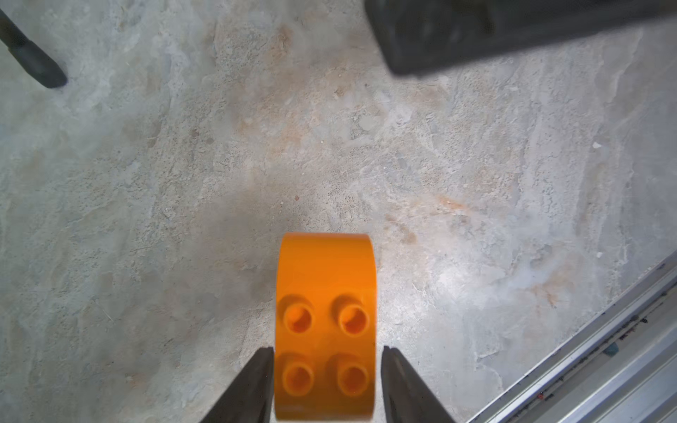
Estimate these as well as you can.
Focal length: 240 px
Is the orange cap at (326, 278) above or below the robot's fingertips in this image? above
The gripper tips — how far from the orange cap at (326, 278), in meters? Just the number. 0.042
